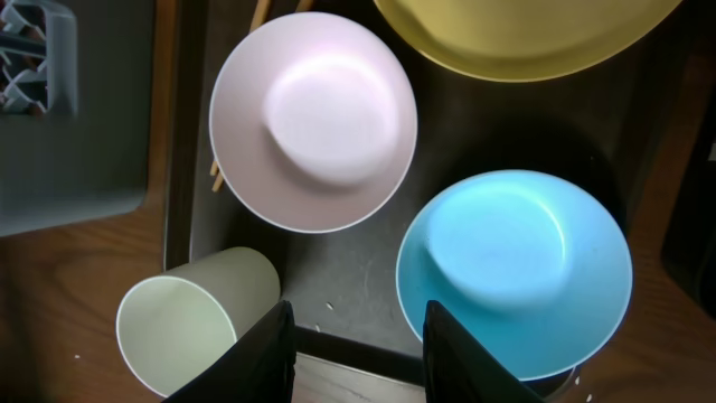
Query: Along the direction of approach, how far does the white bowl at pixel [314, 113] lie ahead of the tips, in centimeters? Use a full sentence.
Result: Along the gripper's pointing direction, the white bowl at pixel [314, 113] lies ahead of the fingertips by 17.4 centimeters.
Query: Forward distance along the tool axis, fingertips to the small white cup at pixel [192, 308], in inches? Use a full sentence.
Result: Looking down the gripper's axis, the fingertips are behind the small white cup at pixel [192, 308] by 4.3 inches.
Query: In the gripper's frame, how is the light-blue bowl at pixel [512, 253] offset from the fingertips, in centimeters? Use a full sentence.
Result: It's 10.2 centimeters right, 5.8 centimeters down and 12.8 centimeters forward in the gripper's frame.
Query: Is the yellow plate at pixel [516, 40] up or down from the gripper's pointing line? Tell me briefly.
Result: Move up.
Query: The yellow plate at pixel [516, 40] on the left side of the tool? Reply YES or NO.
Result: NO.
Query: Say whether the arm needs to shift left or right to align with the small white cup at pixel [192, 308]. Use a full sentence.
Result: To center on the small white cup at pixel [192, 308], the arm must translate left.
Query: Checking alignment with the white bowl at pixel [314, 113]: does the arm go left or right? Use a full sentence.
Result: The white bowl at pixel [314, 113] is positioned to the gripper's left.
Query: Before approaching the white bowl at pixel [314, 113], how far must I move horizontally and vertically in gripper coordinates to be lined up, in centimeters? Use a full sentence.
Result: It's 2.8 centimeters left and 2.3 centimeters up in the gripper's frame.
